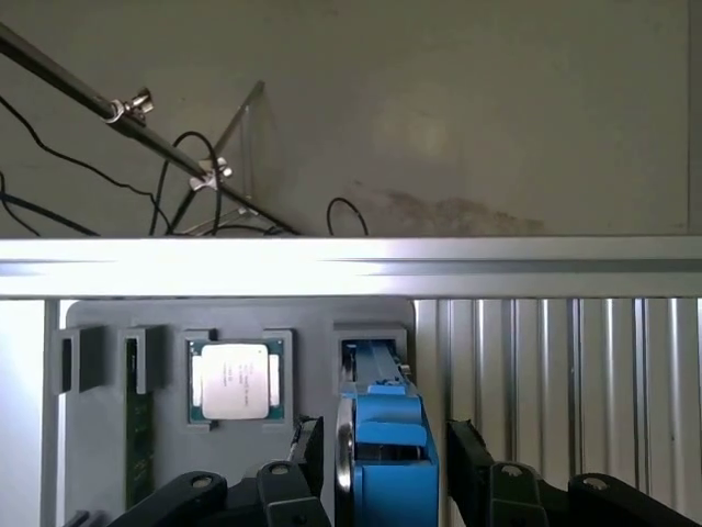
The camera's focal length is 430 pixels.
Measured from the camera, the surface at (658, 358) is 26.3 centimetres away.
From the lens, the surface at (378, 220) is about 109.0 centimetres away.
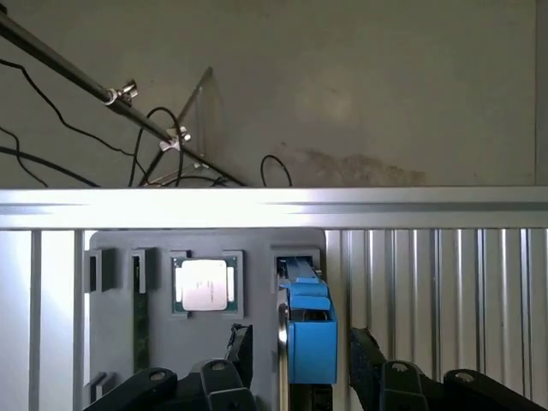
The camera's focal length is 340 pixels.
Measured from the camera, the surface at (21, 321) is 30.1 centimetres away.
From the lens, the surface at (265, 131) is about 113.2 centimetres away.
